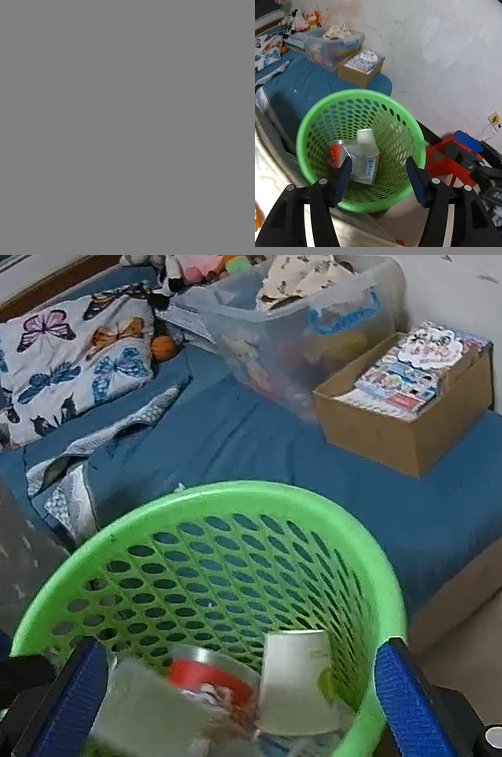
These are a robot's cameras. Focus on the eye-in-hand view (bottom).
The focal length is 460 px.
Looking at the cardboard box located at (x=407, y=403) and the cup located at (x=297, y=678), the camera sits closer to the cup.
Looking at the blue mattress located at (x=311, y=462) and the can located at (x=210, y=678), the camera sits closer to the can.
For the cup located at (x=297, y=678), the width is 5 centimeters.
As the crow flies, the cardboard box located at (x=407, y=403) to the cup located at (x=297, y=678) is 51 centimeters.
